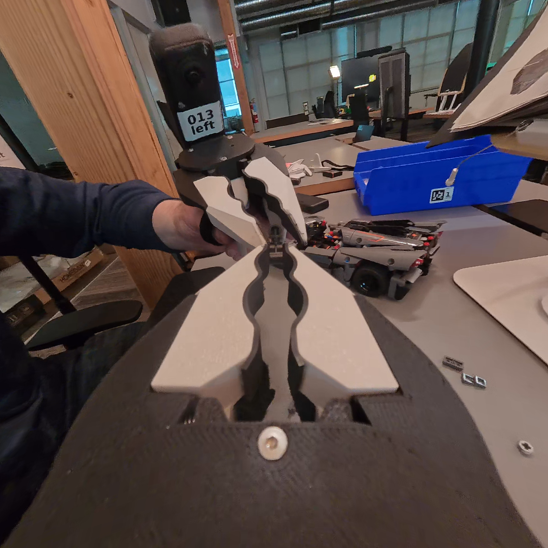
Pixel x=377, y=118 has a depth from the camera of 3.803 m.
Of pixel x=41, y=125 and pixel x=209, y=159, the lower depth value goes to pixel x=209, y=159.
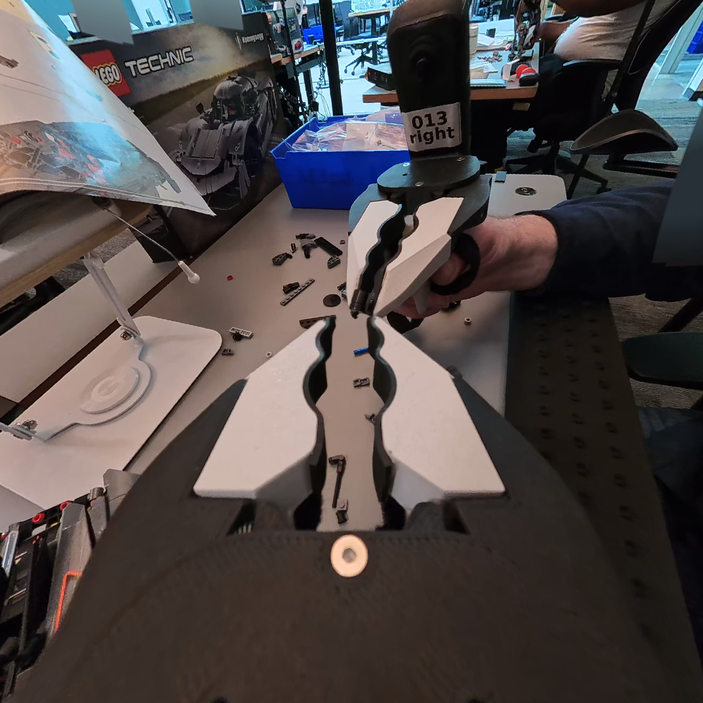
Pixel x=608, y=41 has a depth from the camera of 1.285 m.
Of pixel x=145, y=280 and pixel x=22, y=125, the lower depth value goes to pixel x=22, y=125.
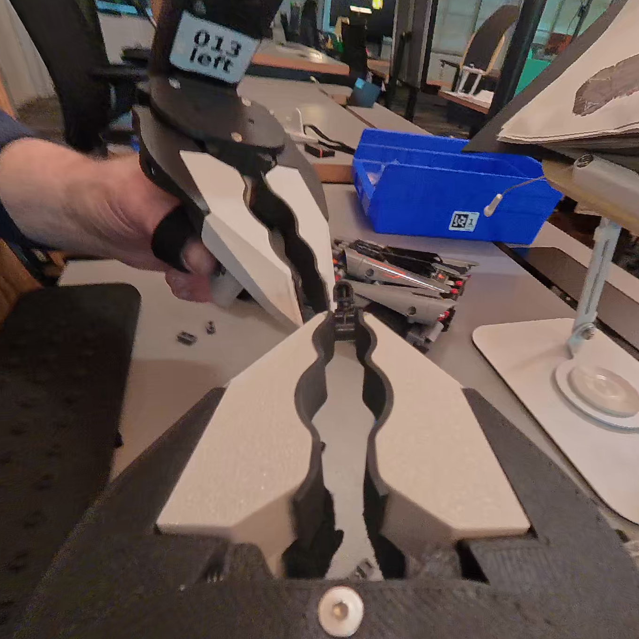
Pixel x=635, y=378 has a depth from the camera of 0.349 m.
Of pixel x=44, y=381 and pixel x=138, y=48, the lower depth value goes to pixel x=44, y=381.
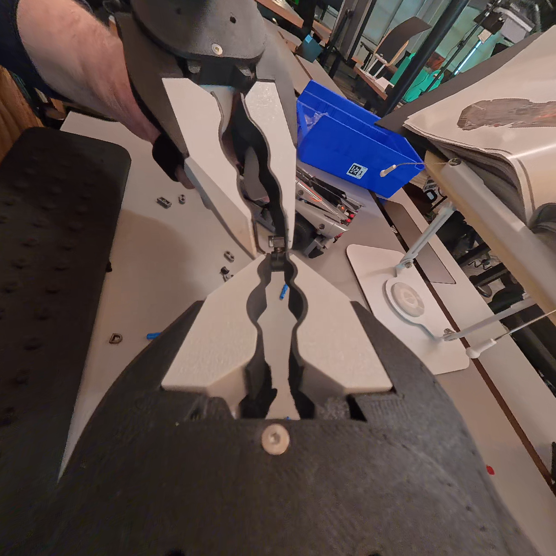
Pixel x=129, y=164 has a depth from the camera of 0.299 m.
Of pixel x=372, y=554 and pixel x=496, y=424, the lower depth value goes to pixel x=372, y=554.
